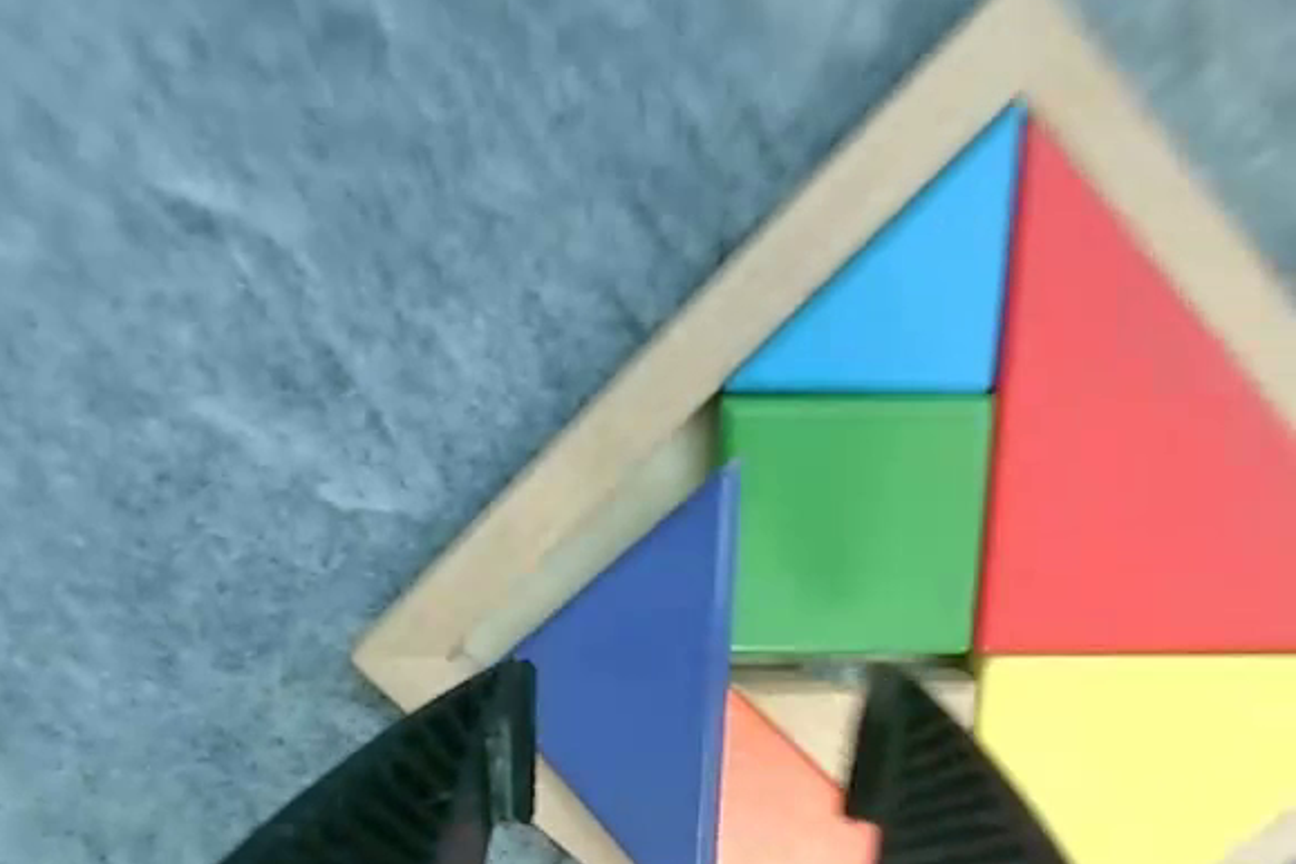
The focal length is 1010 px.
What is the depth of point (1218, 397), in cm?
12.9
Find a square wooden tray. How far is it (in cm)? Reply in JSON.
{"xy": [603, 491], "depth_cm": 13.3}
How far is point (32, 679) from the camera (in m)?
0.149
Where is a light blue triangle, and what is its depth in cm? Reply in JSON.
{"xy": [905, 278], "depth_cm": 12.5}
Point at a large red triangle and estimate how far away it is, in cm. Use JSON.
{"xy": [1129, 412], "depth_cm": 12.9}
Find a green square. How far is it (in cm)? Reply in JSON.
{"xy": [849, 527], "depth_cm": 13.3}
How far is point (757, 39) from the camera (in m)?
0.126
